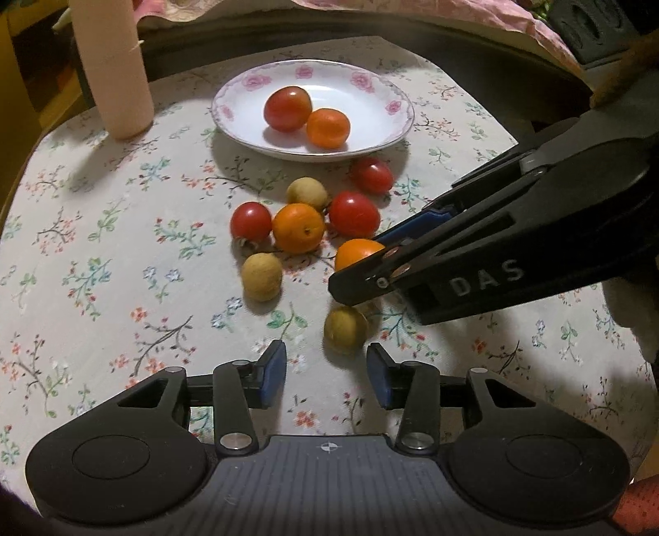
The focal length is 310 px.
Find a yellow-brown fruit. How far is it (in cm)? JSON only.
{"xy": [344, 330], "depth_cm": 15.7}
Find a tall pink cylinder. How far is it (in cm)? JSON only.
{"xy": [111, 69], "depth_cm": 17.2}
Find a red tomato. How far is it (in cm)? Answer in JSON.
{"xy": [288, 109], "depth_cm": 22.0}
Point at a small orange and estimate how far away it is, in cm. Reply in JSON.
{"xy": [328, 128], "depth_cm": 22.0}
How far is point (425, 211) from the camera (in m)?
0.15
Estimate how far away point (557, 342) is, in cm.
18.3
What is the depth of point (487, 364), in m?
0.17
